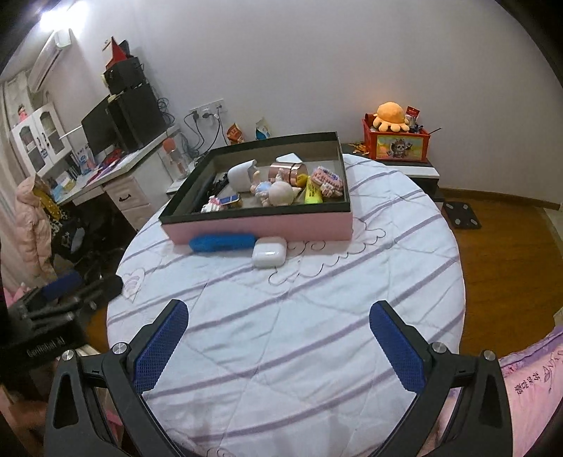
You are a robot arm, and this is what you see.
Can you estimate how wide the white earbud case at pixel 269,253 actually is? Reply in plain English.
Approximately 0.042 m.
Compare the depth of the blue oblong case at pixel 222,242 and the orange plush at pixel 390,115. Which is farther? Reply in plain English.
The orange plush lies farther out.
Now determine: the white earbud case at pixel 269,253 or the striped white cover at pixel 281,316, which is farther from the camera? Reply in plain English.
That would be the white earbud case.
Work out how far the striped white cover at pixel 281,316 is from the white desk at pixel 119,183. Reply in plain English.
About 1.176 m apart.
